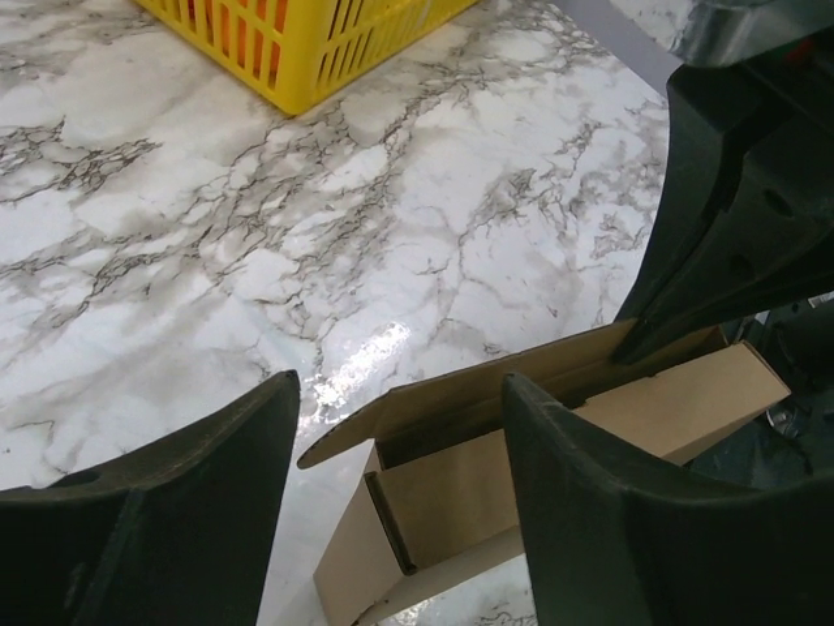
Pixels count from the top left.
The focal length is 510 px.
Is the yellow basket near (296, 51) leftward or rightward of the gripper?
left
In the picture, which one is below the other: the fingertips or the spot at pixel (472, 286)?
the fingertips
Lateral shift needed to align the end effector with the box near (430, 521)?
right 0.9 centimeters
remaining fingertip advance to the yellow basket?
approx. 26.5 centimeters
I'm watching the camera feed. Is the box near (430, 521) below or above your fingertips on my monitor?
below
